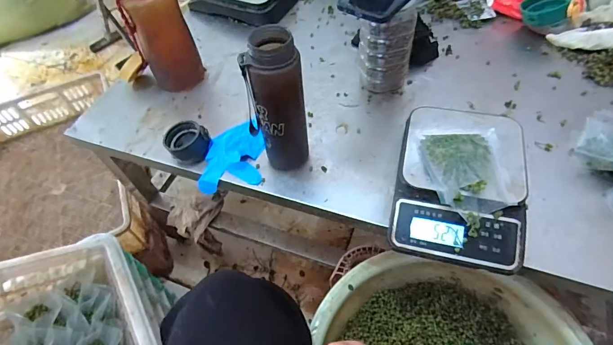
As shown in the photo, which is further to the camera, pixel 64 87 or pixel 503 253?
pixel 64 87

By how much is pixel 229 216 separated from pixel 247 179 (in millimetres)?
260

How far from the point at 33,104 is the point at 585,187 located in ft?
4.26

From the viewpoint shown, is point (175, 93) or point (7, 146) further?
point (7, 146)

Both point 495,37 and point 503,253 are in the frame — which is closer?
point 503,253

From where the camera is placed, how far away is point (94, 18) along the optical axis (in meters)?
1.64

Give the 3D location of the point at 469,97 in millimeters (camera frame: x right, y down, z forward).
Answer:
(271, -125, 601)

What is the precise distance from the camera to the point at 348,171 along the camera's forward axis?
1.731ft

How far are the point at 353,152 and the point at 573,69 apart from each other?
420 mm

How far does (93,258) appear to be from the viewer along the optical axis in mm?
640

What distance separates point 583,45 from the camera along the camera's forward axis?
2.043 ft

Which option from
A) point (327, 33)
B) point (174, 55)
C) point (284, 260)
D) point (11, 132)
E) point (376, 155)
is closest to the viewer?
point (376, 155)

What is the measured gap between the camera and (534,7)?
0.68 metres

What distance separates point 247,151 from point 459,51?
43.5cm

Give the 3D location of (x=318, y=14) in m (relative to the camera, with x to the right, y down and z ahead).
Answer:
(0.027, -0.342, 0.781)

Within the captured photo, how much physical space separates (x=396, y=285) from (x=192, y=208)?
1.402 feet

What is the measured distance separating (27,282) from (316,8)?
76.1 cm

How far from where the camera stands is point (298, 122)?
482 mm

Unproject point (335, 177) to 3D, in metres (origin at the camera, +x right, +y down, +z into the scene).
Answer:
(0.041, 0.007, 0.524)

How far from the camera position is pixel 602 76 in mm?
590

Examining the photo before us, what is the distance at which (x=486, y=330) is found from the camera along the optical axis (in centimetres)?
54.5

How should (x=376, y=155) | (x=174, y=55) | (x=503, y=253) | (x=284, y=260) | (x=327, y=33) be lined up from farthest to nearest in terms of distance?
(x=284, y=260)
(x=327, y=33)
(x=174, y=55)
(x=376, y=155)
(x=503, y=253)

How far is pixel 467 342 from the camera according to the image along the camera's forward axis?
0.53 metres
